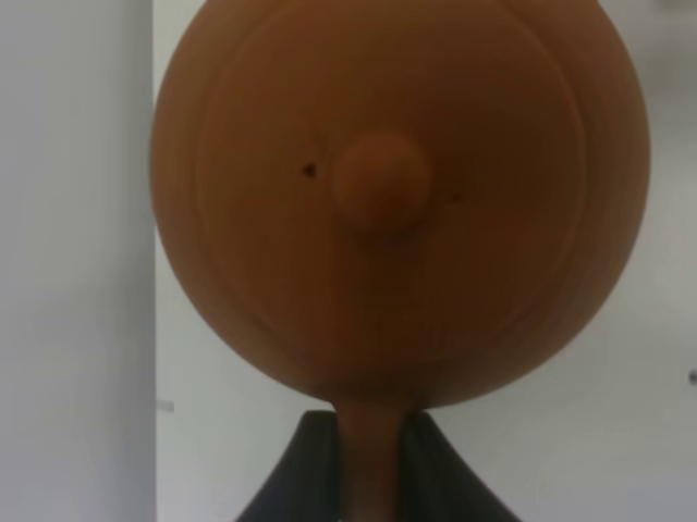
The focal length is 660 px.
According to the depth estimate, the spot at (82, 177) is 0.222 meters from the camera.
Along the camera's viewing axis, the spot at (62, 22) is 0.218 meters out.
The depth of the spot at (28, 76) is 0.216 meters.
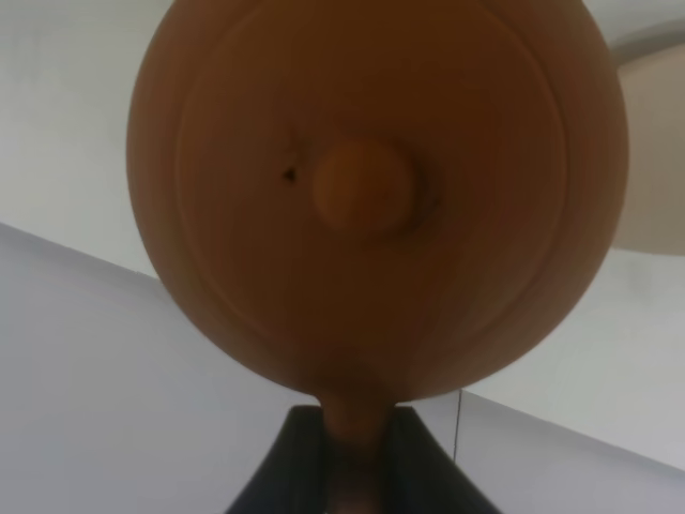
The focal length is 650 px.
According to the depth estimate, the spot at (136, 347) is 0.356 meters from the camera.
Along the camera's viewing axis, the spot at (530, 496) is 0.376 meters out.
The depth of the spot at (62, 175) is 0.311 meters.
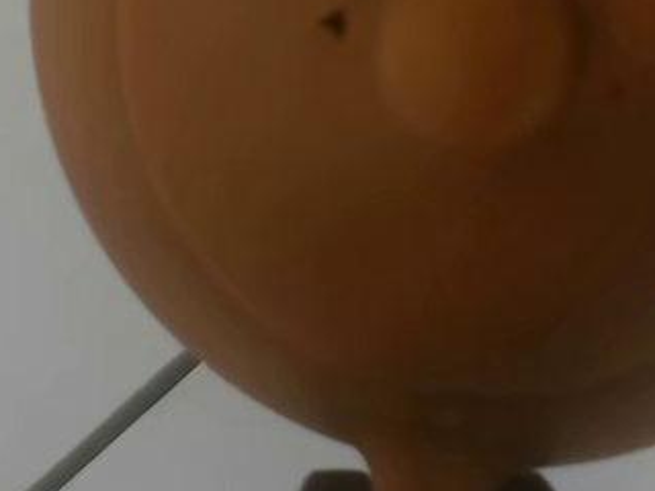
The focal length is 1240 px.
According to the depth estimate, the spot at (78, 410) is 0.264 meters from the camera.
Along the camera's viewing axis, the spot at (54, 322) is 0.258 meters out.
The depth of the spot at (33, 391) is 0.262 meters.
